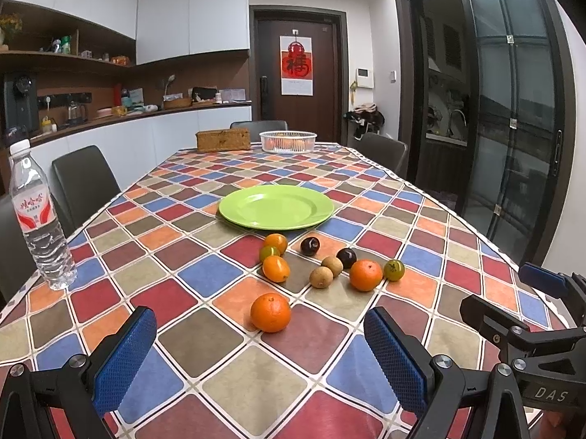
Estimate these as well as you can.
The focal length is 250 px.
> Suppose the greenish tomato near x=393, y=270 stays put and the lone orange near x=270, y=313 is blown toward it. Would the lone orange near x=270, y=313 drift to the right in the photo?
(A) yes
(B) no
(A) yes
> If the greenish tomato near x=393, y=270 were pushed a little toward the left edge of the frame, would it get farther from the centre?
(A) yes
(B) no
(B) no
